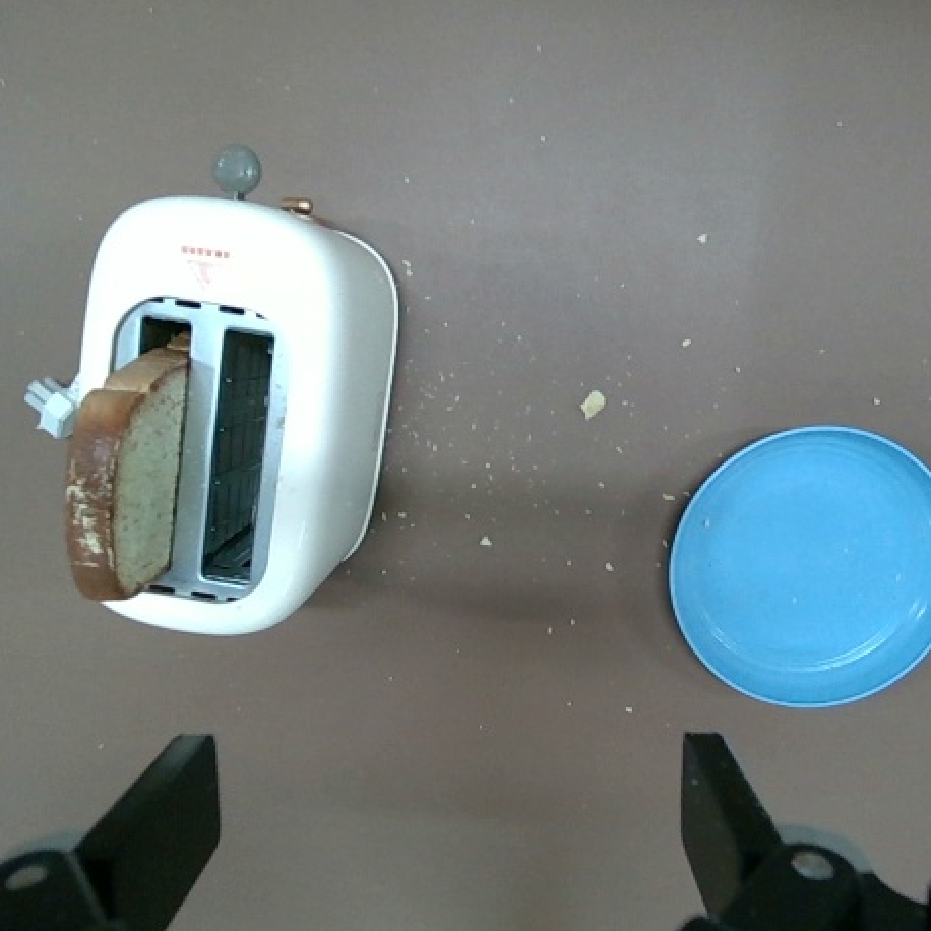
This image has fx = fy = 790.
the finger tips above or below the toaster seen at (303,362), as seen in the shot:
below
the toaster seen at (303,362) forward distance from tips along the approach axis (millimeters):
226
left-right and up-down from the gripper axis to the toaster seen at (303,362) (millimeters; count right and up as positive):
-86, +86
